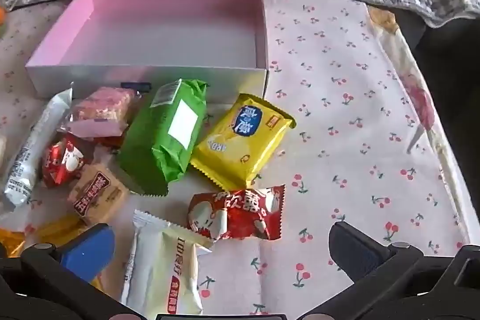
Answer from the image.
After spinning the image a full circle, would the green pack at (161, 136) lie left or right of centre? Left.
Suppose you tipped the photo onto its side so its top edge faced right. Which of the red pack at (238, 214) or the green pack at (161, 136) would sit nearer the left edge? The red pack.
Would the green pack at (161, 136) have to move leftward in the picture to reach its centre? No.
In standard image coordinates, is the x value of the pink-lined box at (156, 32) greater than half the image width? No.
